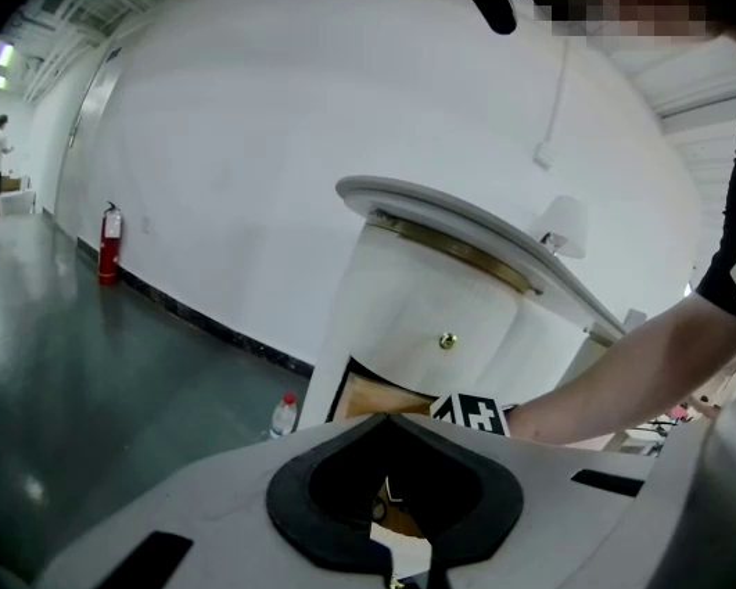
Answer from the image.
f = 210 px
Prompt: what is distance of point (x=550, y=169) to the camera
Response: roughly 60.4cm

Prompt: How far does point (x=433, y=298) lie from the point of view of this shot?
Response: roughly 28.0cm

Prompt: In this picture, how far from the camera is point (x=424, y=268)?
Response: roughly 28.0cm

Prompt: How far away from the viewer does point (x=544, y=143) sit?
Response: roughly 58.3cm

